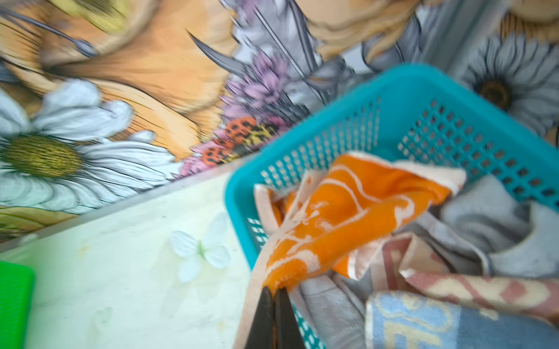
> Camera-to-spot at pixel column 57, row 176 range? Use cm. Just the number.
32.0
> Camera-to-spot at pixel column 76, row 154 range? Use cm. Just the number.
29.0
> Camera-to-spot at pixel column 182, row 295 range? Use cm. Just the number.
29.4
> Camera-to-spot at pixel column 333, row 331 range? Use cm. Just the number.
17.7
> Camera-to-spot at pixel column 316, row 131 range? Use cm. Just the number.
22.5
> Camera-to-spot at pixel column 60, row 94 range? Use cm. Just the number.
21.5
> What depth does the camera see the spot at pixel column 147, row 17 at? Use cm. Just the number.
17.5
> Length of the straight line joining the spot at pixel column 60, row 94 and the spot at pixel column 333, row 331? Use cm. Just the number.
36.4
